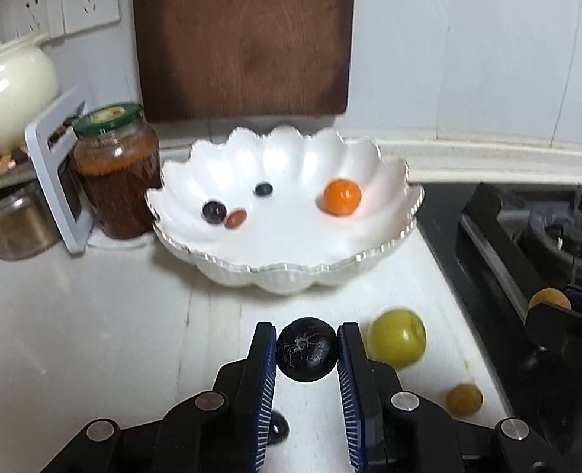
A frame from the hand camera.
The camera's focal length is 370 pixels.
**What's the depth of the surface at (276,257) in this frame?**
Roughly 371 millimetres.

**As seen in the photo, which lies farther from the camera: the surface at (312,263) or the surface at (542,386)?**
the surface at (312,263)

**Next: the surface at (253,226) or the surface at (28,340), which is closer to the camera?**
The surface at (28,340) sits closer.

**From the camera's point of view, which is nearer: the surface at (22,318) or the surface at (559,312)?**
The surface at (559,312) is closer to the camera.

